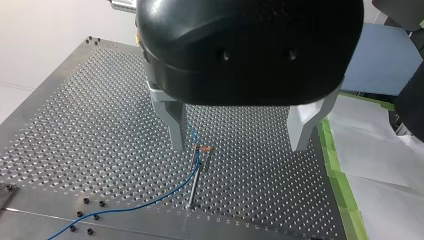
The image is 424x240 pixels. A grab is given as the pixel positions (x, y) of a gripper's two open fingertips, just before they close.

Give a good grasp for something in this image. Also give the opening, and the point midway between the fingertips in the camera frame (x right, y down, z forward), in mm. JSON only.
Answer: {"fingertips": [[186, 189], [200, 192]], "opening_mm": 29, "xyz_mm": [-44, 123, 604]}

